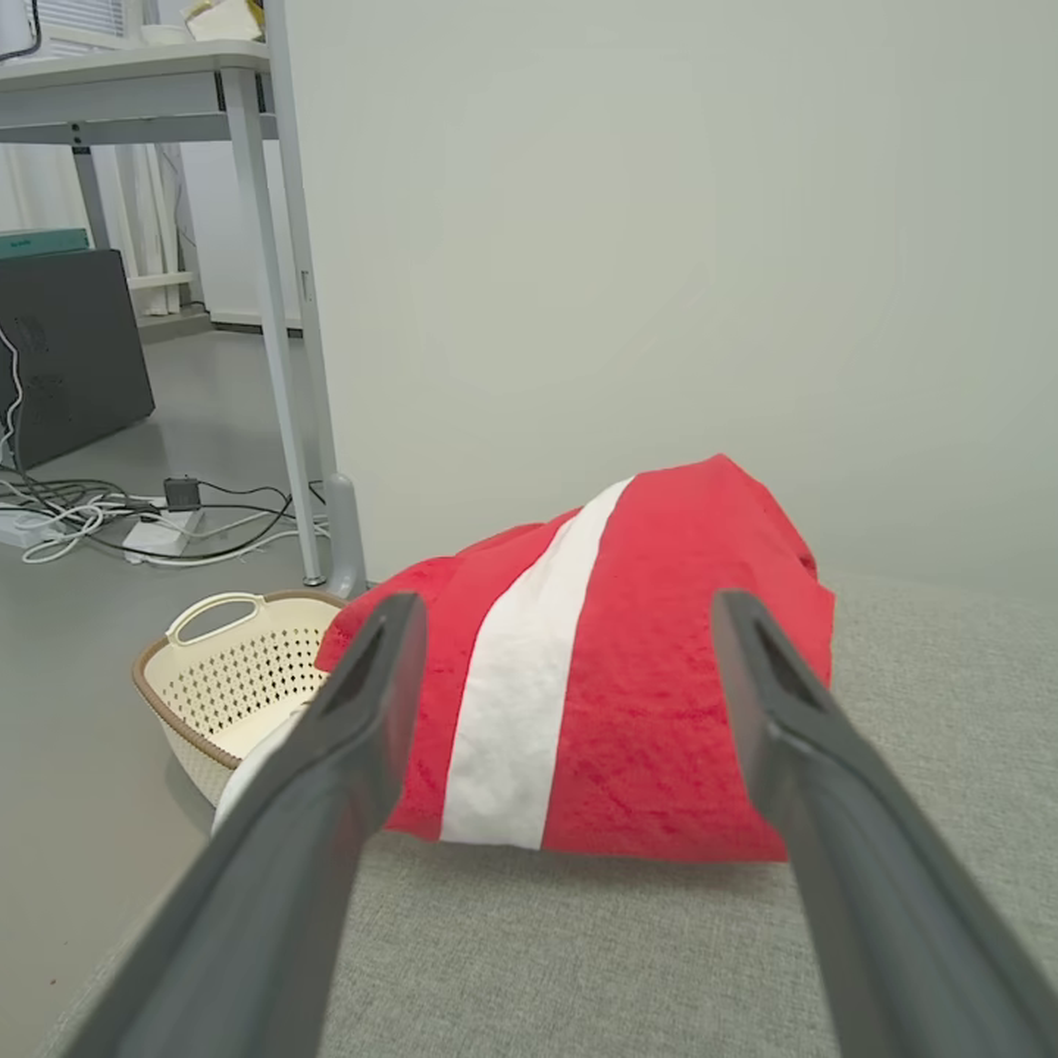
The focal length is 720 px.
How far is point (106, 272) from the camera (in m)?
1.877
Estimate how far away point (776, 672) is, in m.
0.087
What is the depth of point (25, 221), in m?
2.714
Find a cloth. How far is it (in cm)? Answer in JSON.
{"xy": [575, 751], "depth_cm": 23.8}
